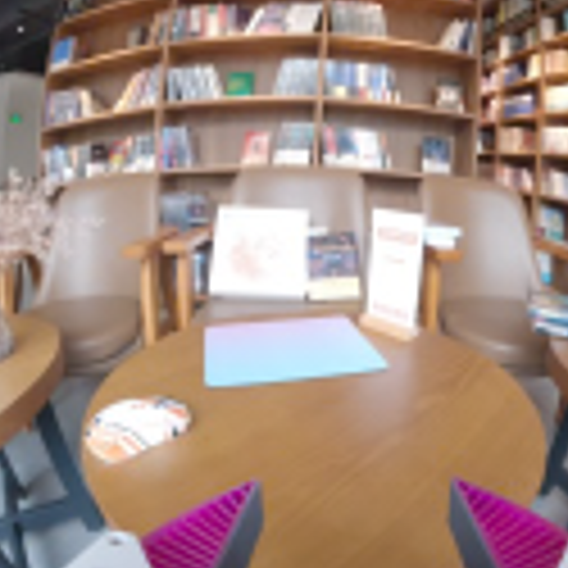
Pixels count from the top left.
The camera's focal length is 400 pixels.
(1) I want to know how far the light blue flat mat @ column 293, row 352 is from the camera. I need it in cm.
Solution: ~60.5 centimeters
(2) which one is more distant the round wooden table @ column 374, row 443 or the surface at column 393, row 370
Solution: the surface at column 393, row 370
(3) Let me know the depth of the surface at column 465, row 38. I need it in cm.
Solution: ~177.9 centimeters
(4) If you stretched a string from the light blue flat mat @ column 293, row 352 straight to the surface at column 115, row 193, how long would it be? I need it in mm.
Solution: ~1013 millimeters
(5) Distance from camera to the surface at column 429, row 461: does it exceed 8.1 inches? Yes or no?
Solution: yes
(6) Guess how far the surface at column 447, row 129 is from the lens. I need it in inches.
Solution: ~85.4 inches
